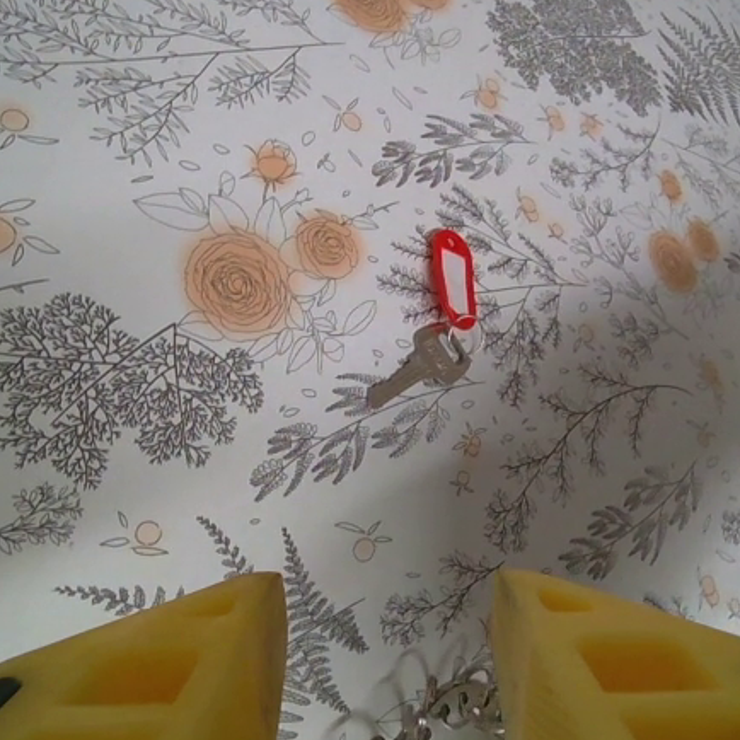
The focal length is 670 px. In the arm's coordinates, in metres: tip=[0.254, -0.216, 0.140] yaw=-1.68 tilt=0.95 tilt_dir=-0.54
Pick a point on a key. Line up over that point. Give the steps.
Key: pixel (433, 360)
Where the gripper would land: (175, 615)
Gap right in the image: about 0.094 m
Gap up in the image: about 0.096 m
Image right, in the arm's axes = (cos(yaw), sin(yaw)) = (cos(-1.68), sin(-1.68)) = (-0.109, -0.994)
Image up, in the arm's axes = (-sin(yaw), cos(yaw)) = (0.994, -0.109)
Move = gap right * image right + gap up * image up = 0.094 * (-0.109, -0.994) + 0.096 * (0.994, -0.109) = (0.085, -0.104) m
New position = tip + move = (0.254, -0.216) + (0.085, -0.104) = (0.339, -0.320) m
Length of the move = sqrt(0.085^2 + (-0.104)^2) = 0.134 m
Lined up before the move (within 0.02 m)? 0.134 >= 0.02, so no
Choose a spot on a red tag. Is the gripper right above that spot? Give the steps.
Red tag: pixel (452, 263)
Where the gripper would land: (175, 615)
Gap right in the image: about 0.103 m
Gap up in the image: about 0.142 m
Image right, in the arm's axes = (cos(yaw), sin(yaw)) = (cos(-1.68), sin(-1.68)) = (-0.109, -0.994)
Image up, in the arm's axes = (-sin(yaw), cos(yaw)) = (0.994, -0.109)
Move = gap right * image right + gap up * image up = 0.103 * (-0.109, -0.994) + 0.142 * (0.994, -0.109) = (0.130, -0.118) m
New position = tip + move = (0.254, -0.216) + (0.130, -0.118) = (0.384, -0.334) m
Length of the move = sqrt(0.130^2 + (-0.118)^2) = 0.176 m
Lined up (within 0.02 m)? 0.176 >= 0.02, so no
